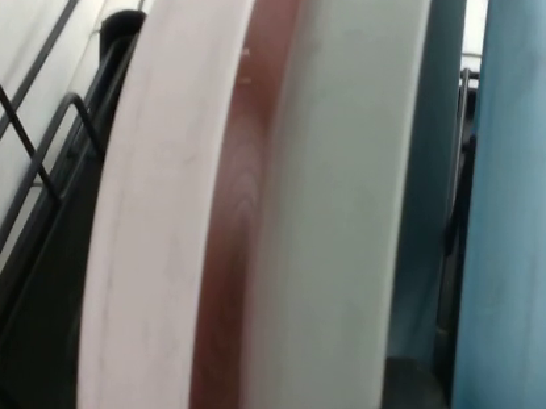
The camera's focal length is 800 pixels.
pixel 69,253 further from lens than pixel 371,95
Yep
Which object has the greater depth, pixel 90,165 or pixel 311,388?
Pixel 90,165
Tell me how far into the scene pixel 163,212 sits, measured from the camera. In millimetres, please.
102 mm
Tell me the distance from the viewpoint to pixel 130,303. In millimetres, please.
101 mm
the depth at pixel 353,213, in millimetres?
97 mm
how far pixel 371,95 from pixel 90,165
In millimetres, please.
312 mm
